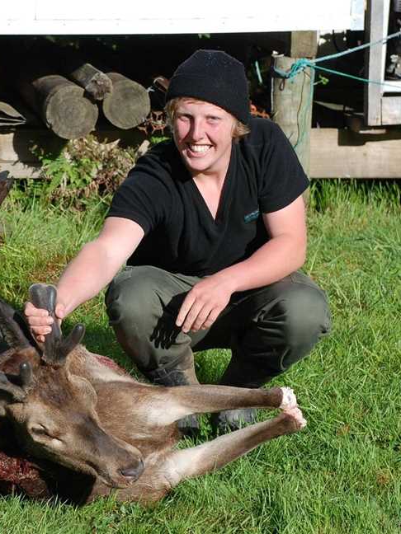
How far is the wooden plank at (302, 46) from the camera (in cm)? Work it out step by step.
Opposite edges: (290, 44), (318, 44)
True size ≈ 20.8 cm
Size in pixels = 318 - 290 = 28 px
Focal length ≈ 980 px
Distance = focal length * true size / size in pixels = 980 * 20.8 / 28 = 728.0 cm
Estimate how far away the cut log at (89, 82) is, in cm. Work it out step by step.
Opposite edges: (78, 66), (108, 95)
True size ≈ 29.1 cm
Size in pixels = sqrt((108 - 78)^2 + (95 - 66)^2) = 42 px
Distance = focal length * true size / size in pixels = 980 * 29.1 / 42 = 679.0 cm
